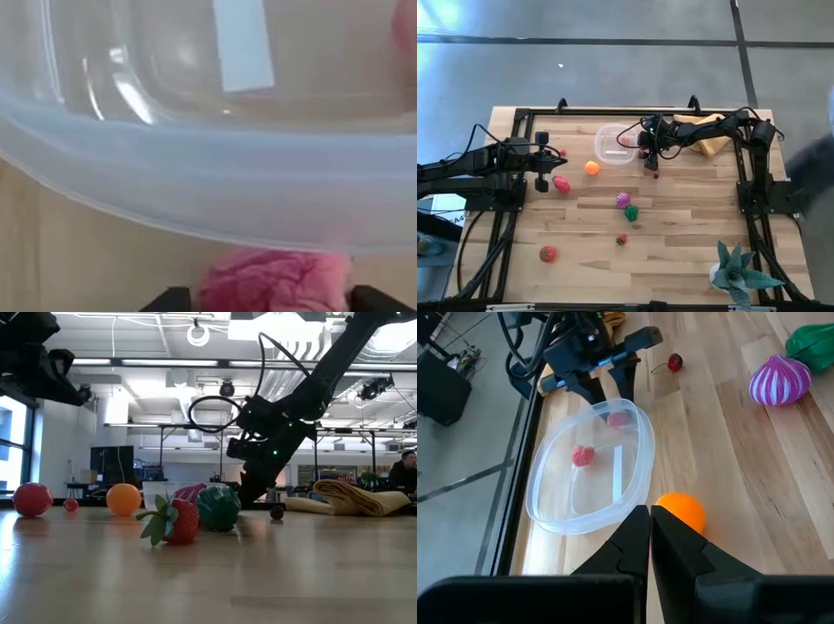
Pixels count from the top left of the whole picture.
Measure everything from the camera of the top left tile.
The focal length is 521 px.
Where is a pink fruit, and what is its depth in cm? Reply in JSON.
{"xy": [275, 306], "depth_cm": 10.0}
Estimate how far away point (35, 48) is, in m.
0.13
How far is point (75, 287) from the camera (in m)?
0.12
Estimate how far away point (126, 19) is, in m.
0.14
